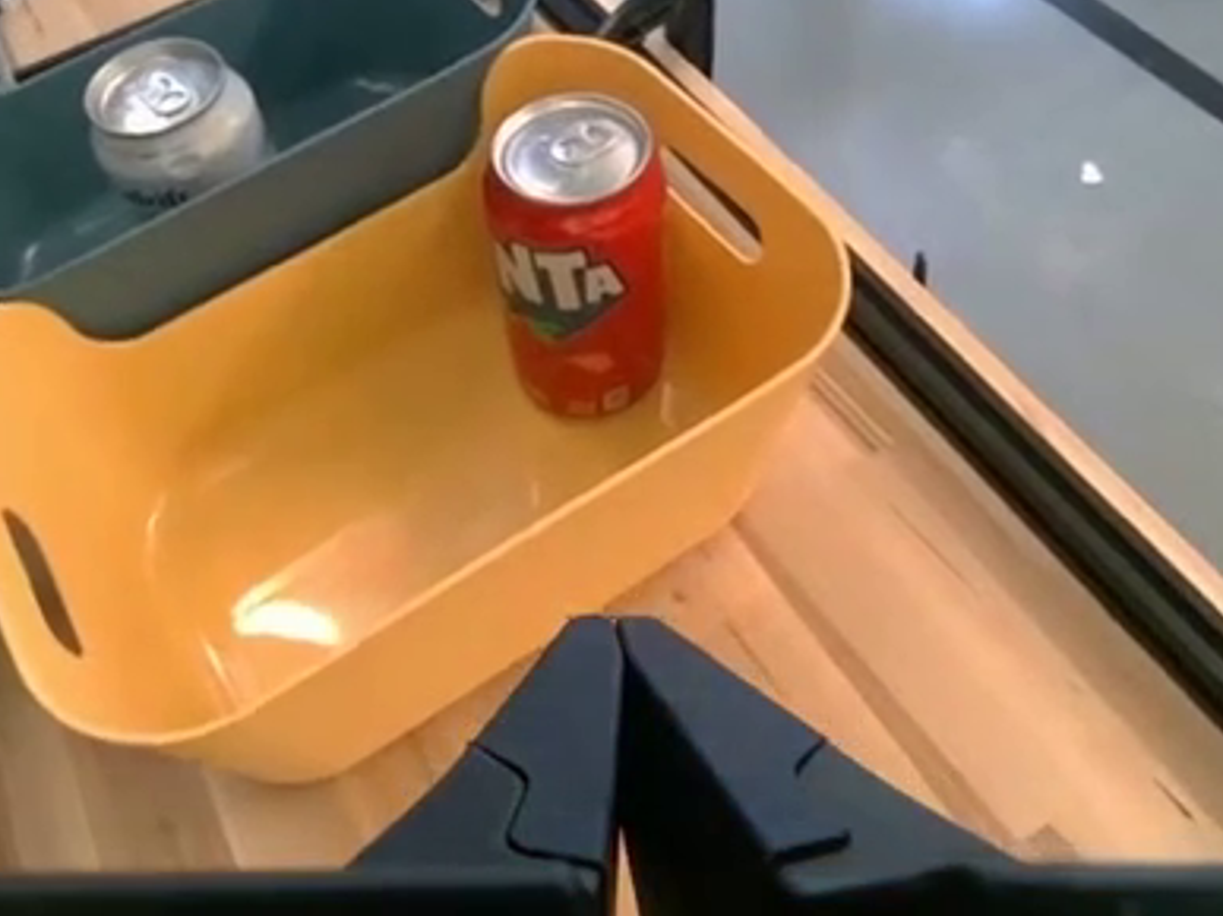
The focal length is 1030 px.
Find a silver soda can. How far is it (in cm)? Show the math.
Location: (175, 115)
Opposite edges: (97, 151), (247, 83)
Span in pixels = sqrt((247 - 97)^2 + (151 - 83)^2) = 165 px
True span: about 6.3 cm
Distance from the camera = focal length * true span / span in pixels = 1030 * 6.3 / 165 = 39.3 cm
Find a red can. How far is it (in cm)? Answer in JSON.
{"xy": [576, 178], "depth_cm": 33.9}
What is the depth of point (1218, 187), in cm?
156.9
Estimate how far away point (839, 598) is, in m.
0.390
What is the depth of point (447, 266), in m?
0.452
